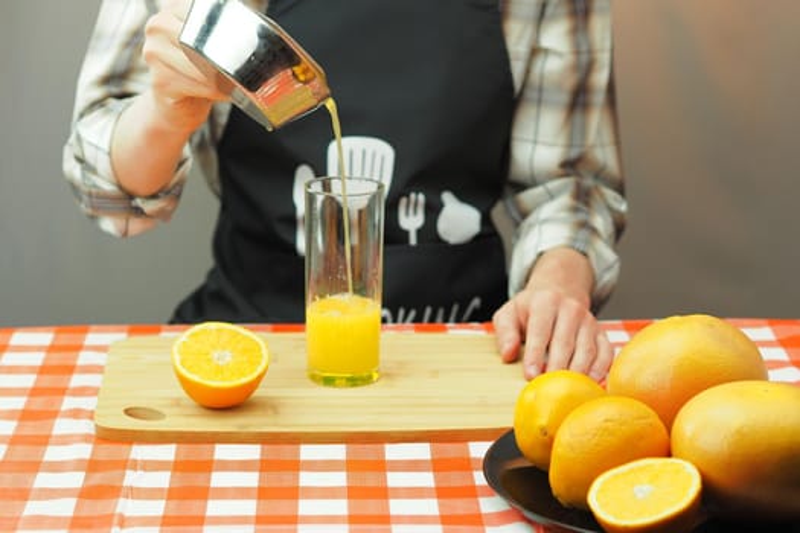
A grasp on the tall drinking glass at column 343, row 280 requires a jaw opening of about 0.06m.
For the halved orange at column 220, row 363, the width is 0.07m.
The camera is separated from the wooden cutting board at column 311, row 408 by 1.58m.
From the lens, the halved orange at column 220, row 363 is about 1.58m away.
